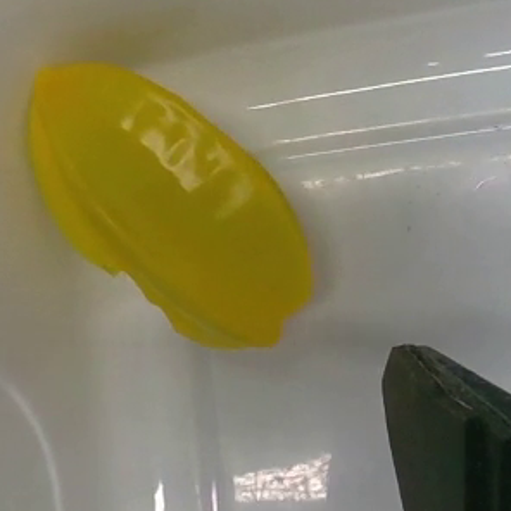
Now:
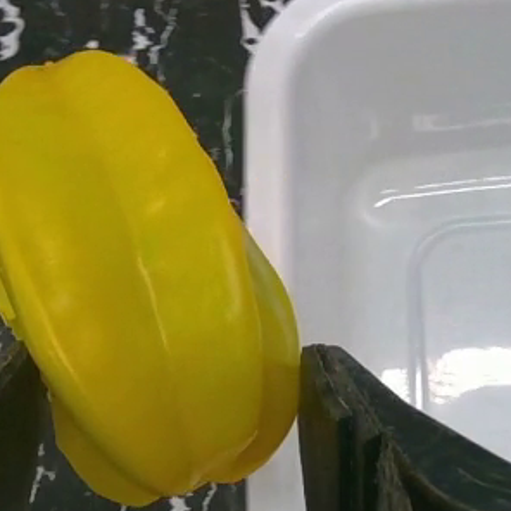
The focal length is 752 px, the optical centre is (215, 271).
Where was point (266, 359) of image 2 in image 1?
moved
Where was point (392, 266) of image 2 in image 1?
hidden
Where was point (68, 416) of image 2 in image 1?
moved
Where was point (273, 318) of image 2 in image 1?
moved
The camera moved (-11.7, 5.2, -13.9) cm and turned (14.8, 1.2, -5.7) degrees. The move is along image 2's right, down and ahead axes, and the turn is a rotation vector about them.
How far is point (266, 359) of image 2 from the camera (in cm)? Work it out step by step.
Match in image 1: it moved, so can't triangulate
Estimated depth ~ 13.0 cm
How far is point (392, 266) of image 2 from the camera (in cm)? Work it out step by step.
Match in image 1: hidden, so can't triangulate
Estimated depth ~ 38.0 cm
